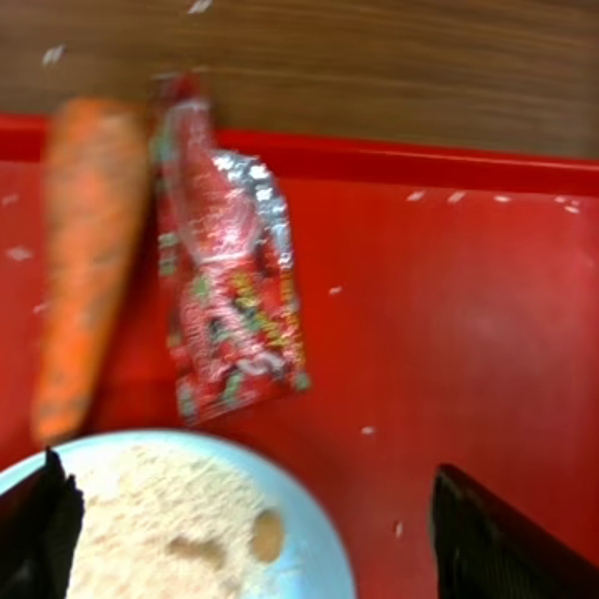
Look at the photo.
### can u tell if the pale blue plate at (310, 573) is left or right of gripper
Pretty sure it's right.

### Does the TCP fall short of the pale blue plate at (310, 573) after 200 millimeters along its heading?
No.

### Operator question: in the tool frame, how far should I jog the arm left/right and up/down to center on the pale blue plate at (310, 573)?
Go 26 millimeters right and 142 millimeters down.

